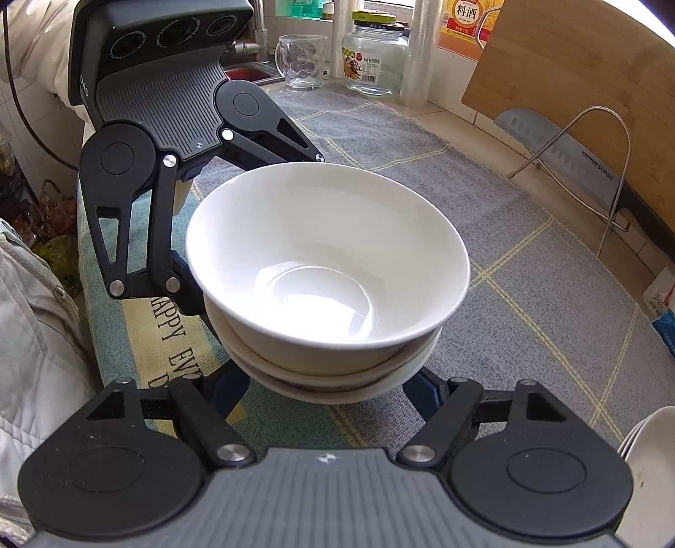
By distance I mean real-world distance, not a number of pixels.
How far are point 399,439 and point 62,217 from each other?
6.172 feet

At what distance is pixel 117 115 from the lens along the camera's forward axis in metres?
0.116

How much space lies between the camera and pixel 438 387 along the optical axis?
0.105 metres

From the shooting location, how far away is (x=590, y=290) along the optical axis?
0.225 meters

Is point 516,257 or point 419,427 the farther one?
point 516,257

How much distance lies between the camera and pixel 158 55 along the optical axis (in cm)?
11.4

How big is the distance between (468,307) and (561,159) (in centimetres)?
24.1

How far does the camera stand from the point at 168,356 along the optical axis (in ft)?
0.590

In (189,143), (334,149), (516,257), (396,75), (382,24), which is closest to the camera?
(189,143)

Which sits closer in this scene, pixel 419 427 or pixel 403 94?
pixel 419 427

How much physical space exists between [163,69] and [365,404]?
22.2 centimetres

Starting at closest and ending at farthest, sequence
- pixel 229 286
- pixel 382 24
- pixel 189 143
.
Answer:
pixel 229 286, pixel 189 143, pixel 382 24

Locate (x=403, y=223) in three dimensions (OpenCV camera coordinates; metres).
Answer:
(0.035, -0.030, 0.139)

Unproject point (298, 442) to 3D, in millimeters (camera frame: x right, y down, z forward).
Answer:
(-15, 82, 155)

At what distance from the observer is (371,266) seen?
147 millimetres

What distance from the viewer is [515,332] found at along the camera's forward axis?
198mm

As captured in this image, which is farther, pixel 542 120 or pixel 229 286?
pixel 542 120

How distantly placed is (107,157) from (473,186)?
32.5 cm

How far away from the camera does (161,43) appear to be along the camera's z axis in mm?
105

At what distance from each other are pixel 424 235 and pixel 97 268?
25.3 cm

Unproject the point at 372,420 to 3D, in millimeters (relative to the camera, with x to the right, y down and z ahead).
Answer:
(26, 73, 162)

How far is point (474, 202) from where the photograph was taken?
0.926 ft

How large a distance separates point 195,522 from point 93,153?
0.154 metres
